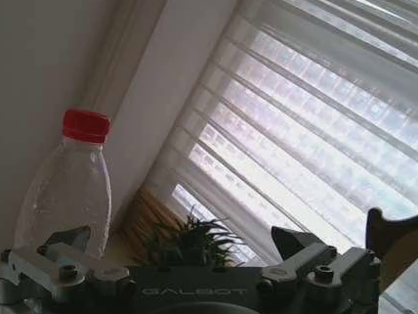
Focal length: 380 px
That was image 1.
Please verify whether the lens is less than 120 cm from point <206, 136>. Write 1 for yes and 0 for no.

0

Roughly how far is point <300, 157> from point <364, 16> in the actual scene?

About 90 cm

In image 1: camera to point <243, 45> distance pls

About 265 cm

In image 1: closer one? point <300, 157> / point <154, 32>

Point <154, 32>

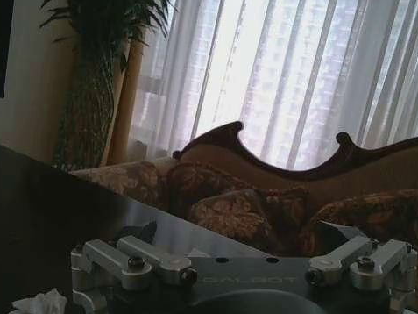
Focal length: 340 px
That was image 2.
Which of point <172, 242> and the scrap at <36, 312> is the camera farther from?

Point <172, 242>

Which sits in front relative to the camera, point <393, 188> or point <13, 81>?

Point <393, 188>

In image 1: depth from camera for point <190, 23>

About 219 cm

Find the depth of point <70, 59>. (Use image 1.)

About 197 cm

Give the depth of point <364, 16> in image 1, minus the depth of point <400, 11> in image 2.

31 cm

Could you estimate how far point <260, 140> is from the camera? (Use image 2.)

About 237 cm

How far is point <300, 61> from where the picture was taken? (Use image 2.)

About 221 cm

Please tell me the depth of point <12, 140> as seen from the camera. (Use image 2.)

About 261 cm

